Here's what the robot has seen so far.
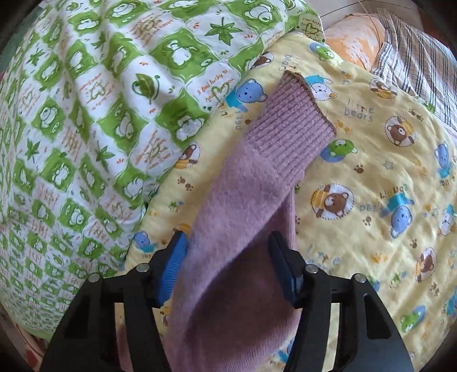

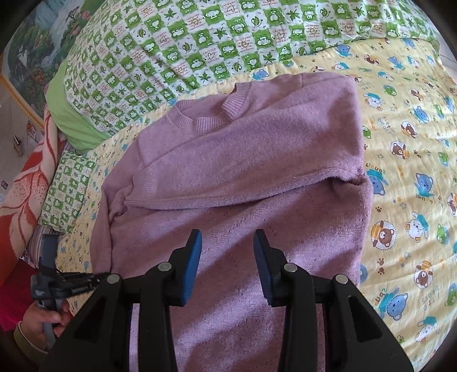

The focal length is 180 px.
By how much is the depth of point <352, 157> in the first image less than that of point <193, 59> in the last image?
197 millimeters

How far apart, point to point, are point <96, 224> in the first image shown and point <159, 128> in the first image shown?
Around 176 millimeters

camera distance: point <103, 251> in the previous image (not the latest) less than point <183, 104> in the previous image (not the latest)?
Nope

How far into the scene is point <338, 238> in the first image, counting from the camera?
Around 115 millimeters

